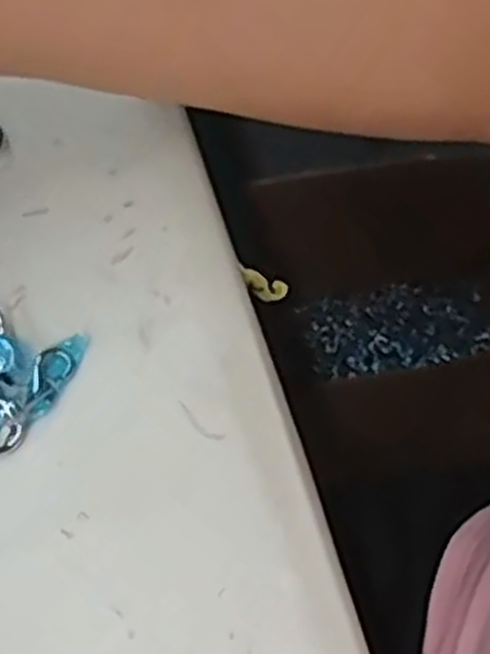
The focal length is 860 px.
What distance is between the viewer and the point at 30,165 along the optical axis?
0.379 metres

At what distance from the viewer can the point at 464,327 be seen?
46.26 inches

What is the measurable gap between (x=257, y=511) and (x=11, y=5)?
0.193 meters

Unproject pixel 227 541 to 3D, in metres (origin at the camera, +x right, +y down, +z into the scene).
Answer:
(-0.006, 0.079, 0.311)

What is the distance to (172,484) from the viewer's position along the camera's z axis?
321mm

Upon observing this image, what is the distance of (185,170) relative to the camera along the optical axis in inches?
14.79

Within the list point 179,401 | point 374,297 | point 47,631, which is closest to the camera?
point 47,631

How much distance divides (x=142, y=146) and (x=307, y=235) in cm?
81.0

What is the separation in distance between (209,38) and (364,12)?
5.4 centimetres

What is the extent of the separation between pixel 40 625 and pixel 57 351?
0.107 m

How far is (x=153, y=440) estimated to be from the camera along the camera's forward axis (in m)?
0.328

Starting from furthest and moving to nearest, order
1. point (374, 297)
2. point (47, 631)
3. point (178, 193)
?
point (374, 297), point (178, 193), point (47, 631)

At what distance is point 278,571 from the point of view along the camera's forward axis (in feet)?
1.011

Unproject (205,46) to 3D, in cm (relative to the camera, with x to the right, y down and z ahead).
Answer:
(-1.5, -9.7, 32.8)

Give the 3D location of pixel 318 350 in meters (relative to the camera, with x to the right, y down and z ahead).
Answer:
(0.094, 0.034, 1.141)

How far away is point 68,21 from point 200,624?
21.5 cm

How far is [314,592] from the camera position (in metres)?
0.307

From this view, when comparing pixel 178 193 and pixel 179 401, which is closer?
pixel 179 401

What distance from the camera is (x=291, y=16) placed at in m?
0.316

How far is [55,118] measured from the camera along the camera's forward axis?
386mm

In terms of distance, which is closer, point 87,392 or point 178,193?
point 87,392

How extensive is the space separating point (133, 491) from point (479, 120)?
18.6 centimetres

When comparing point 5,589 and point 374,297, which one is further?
point 374,297
